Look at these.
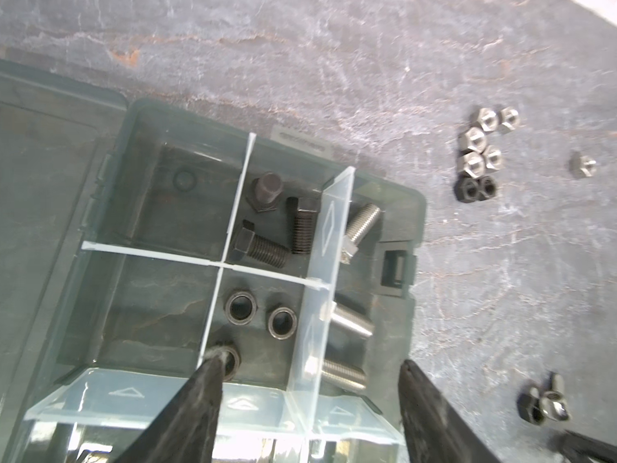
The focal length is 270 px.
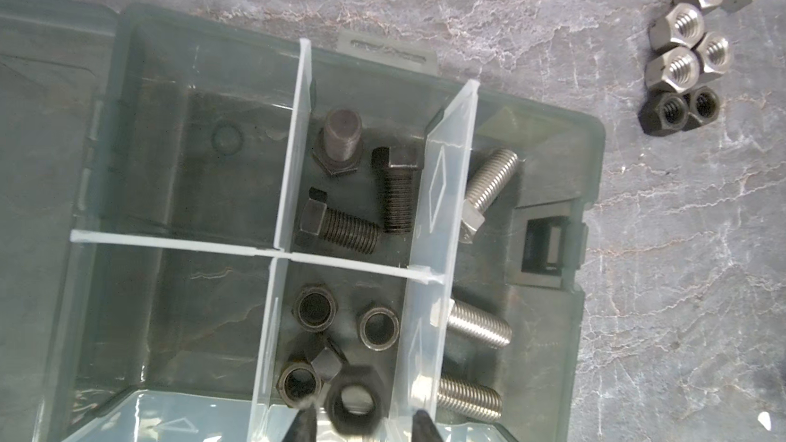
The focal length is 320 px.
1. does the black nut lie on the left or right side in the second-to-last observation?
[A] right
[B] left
[A] right
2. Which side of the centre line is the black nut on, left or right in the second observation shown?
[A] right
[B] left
[A] right
